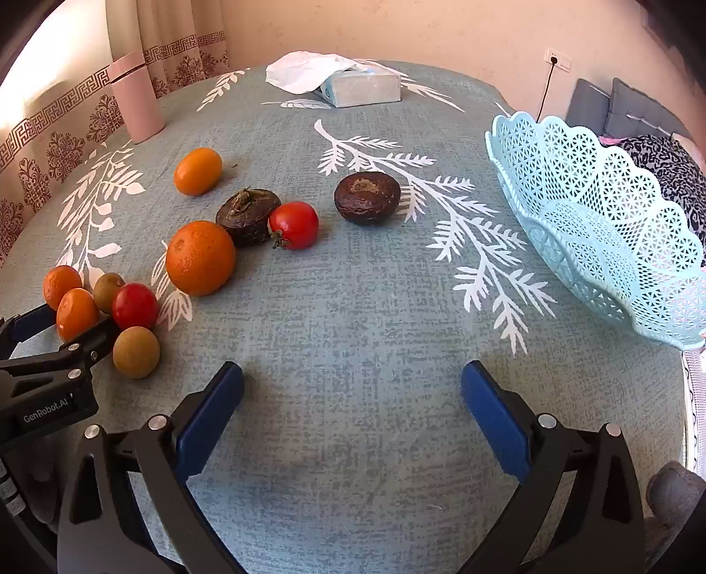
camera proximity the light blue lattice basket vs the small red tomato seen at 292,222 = the small red tomato
